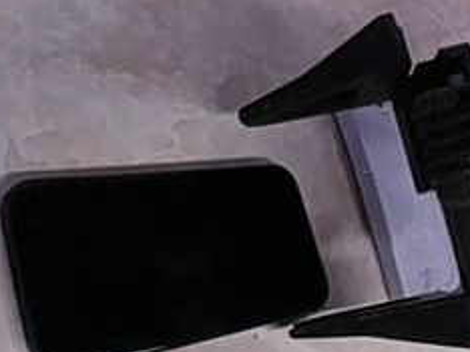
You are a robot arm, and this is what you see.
### I need the width of the phone at 135,262. In millimetres, please.
My estimate is 72 mm.

